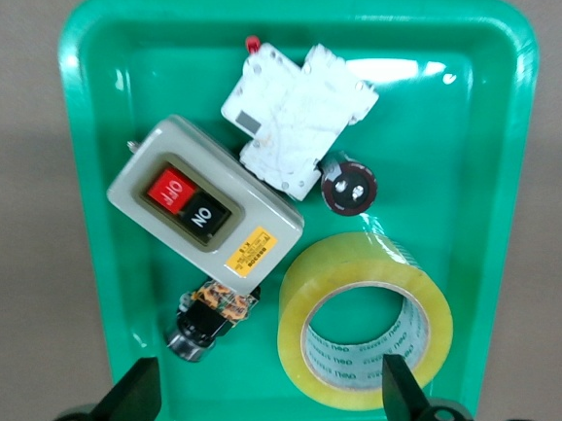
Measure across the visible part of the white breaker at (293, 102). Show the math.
Real size ≈ 7.6 cm
Edge pixels: (246, 166), (332, 52)
Apparent size = sqrt((332 - 246)^2 + (166 - 52)^2) = 143 px
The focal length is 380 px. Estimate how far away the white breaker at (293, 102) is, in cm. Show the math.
Depth = focal length * real size / apparent size = 380 * 7.6 / 143 = 20.2 cm
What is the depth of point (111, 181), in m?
0.220
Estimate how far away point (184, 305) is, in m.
0.246
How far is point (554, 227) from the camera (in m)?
0.271
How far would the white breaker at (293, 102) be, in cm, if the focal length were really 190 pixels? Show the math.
Depth = focal length * real size / apparent size = 190 * 7.6 / 143 = 10.1 cm
